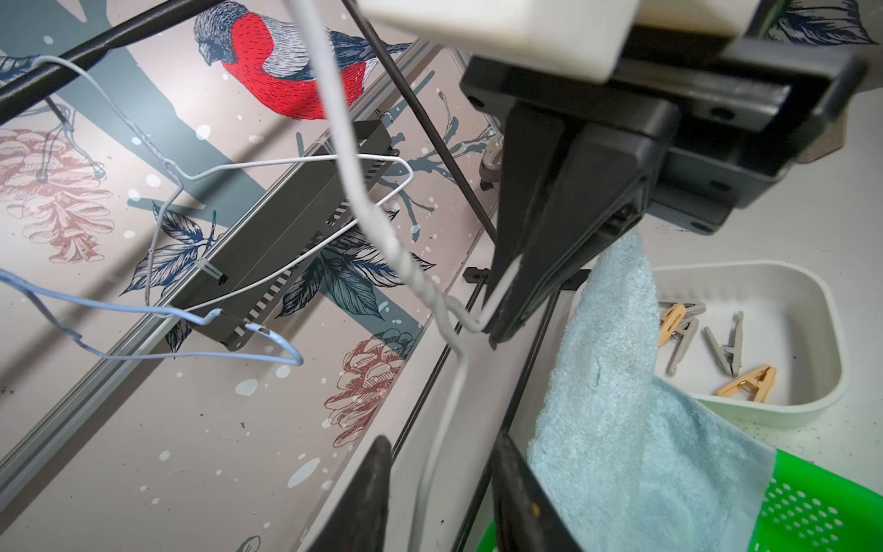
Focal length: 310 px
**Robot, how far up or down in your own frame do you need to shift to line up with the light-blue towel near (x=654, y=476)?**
You need 18.8 centimetres down.

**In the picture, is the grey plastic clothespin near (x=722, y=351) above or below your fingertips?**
The grey plastic clothespin near (x=722, y=351) appears above the fingertips in the picture.

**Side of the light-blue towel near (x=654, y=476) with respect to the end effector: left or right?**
Looks like right.

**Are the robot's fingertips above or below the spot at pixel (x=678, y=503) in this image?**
The robot's fingertips appear above the spot at pixel (x=678, y=503) in the image.

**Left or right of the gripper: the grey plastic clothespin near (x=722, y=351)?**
Right!

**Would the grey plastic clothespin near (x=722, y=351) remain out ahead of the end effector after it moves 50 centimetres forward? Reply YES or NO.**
NO

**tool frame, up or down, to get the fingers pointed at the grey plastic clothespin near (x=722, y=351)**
Move the gripper down.

